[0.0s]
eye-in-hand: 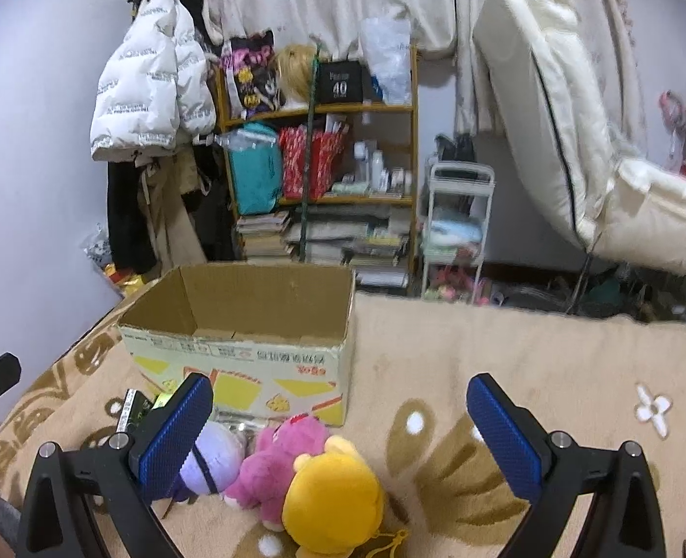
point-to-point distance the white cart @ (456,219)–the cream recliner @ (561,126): 52 centimeters
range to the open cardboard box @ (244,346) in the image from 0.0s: 24 centimeters
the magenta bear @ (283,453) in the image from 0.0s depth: 22 centimeters
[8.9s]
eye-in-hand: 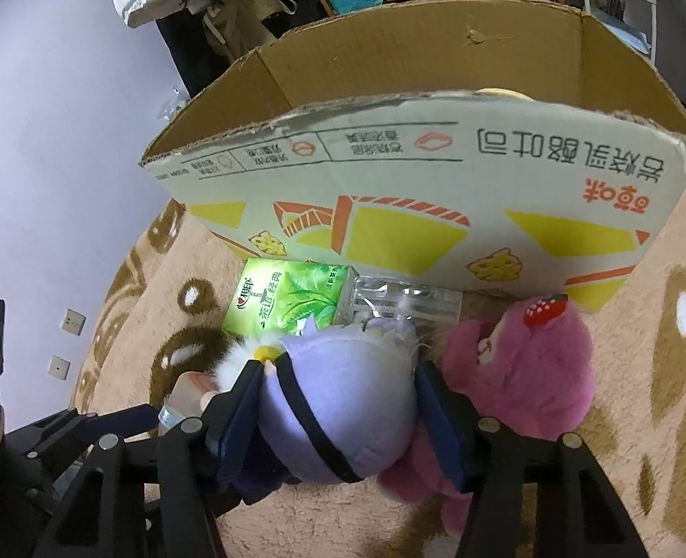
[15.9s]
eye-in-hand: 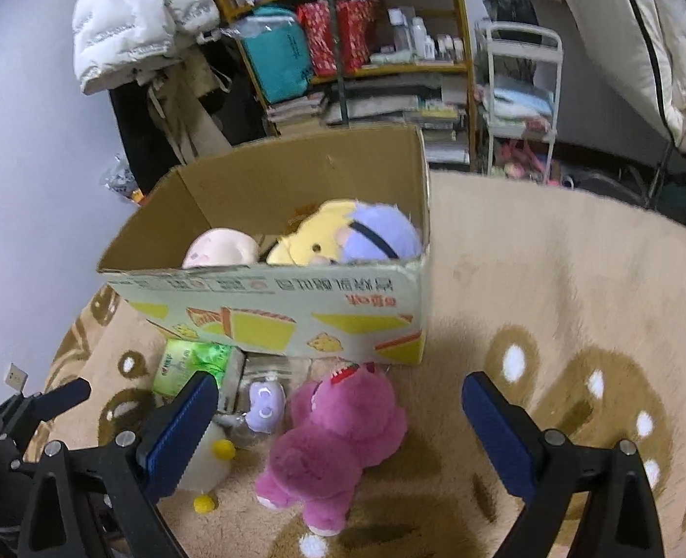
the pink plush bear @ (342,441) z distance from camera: 15 centimeters
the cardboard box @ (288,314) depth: 17 centimeters
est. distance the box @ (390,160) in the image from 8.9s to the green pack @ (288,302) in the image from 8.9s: 10 centimeters
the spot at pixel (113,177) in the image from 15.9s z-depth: 85 centimeters
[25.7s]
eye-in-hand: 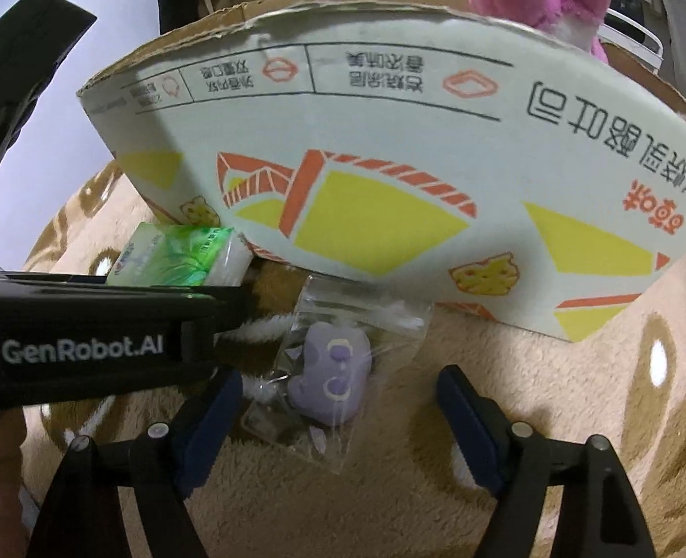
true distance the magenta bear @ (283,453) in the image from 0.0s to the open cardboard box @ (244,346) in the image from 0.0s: 10 centimeters
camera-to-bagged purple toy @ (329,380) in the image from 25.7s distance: 11 centimeters
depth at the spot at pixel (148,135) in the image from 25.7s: 9 centimeters
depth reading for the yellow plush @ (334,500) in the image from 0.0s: 18 centimeters
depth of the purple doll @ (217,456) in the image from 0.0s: 20 centimeters
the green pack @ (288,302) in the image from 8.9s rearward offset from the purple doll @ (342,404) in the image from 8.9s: 7 centimeters
